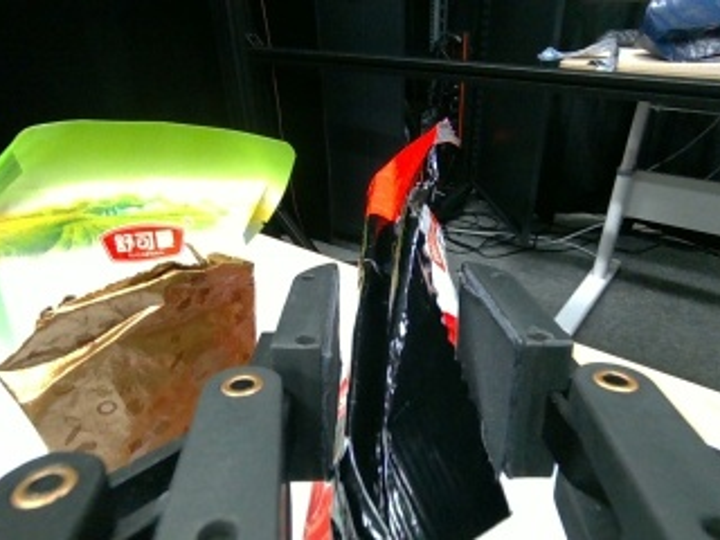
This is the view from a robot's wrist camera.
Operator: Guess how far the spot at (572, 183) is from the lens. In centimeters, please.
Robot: 188.9 centimeters
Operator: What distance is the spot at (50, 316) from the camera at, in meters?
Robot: 0.141 meters
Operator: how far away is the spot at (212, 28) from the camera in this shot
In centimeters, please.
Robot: 127.8 centimeters
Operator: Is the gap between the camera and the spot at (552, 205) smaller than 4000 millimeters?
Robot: yes
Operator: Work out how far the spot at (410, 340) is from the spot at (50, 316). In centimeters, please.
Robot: 11.0 centimeters
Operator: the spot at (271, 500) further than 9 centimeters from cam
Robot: no
